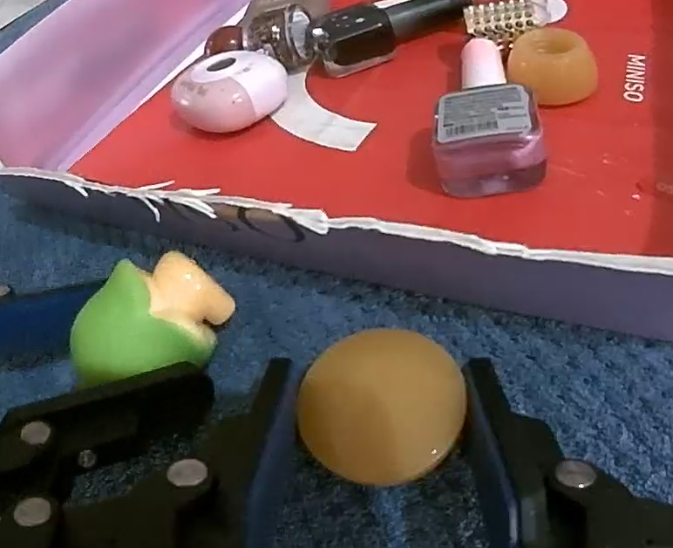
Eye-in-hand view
Now find how far pixel (370, 534) is from pixel (97, 401). Answer in a sentence. The actual distance between pixel (97, 401) and pixel (370, 534) is close to 68 mm.
How far is the dark bottle at (367, 37) from where the picture was taken? Answer in a sentence. If something is missing from the image, reply n/a. Relative to the camera, the dark bottle at (367, 37) sits at a depth of 219 mm.
Find the pink oval case. Give the pixel, then the depth in mm. If something is missing from the image, reply n/a. (227, 91), 203 mm
Can you see a studded roller? yes
What is the direct line distance between pixel (262, 221) and pixel (227, 150)? Answer in a sentence. The distance of pixel (262, 221) from pixel (227, 150) is about 92 mm.
Where in the image do you see a pink nail polish bottle, and how far from the camera (in mm)? If something is missing from the image, reply n/a. (487, 133), 149 mm
